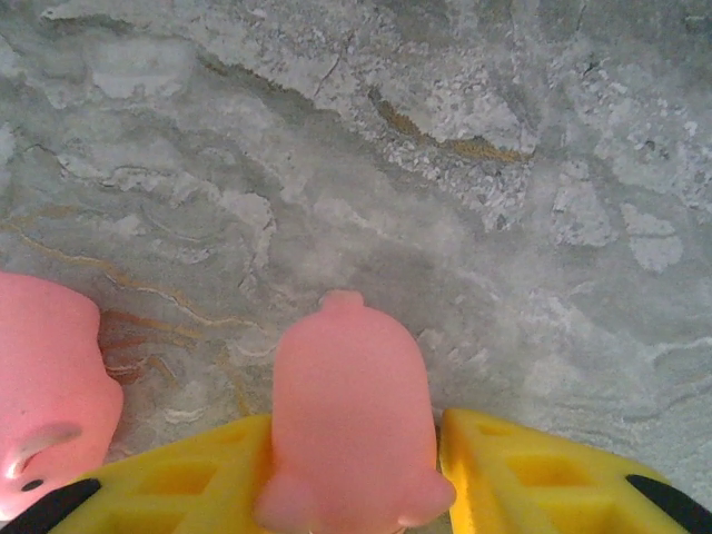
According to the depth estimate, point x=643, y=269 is 4 in from the camera.
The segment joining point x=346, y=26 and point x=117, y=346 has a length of 4 in.
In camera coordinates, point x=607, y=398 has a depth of 4 in.
